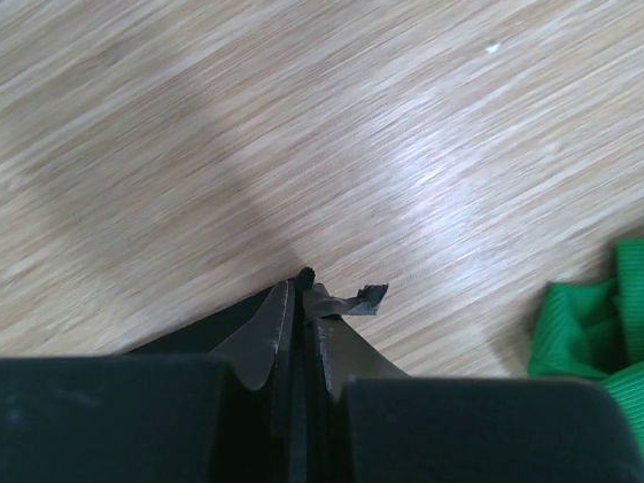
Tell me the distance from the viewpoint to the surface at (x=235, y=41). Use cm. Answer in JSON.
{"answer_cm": 13}
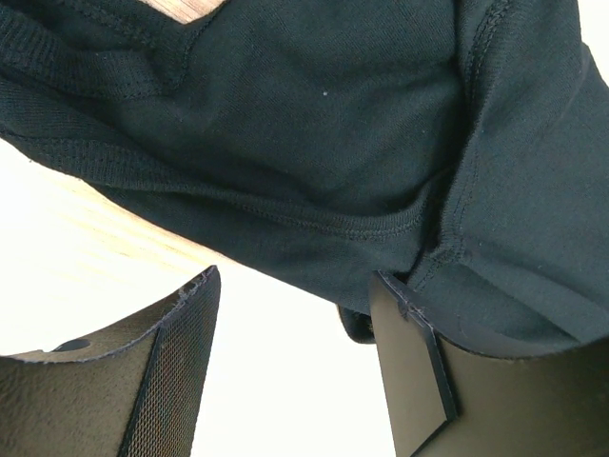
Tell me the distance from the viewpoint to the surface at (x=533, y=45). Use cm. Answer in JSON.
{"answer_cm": 16}
